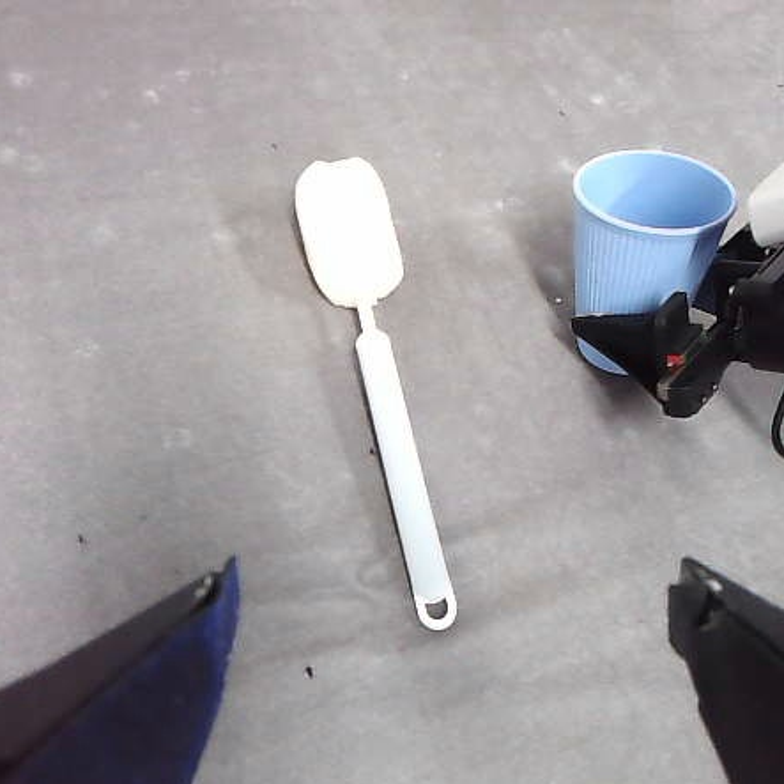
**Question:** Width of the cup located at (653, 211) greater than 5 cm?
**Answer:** yes

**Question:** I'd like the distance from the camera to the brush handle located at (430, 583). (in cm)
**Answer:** Roughly 39 cm from the viewpoint.

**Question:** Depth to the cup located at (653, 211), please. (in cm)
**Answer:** Close to 45 cm.

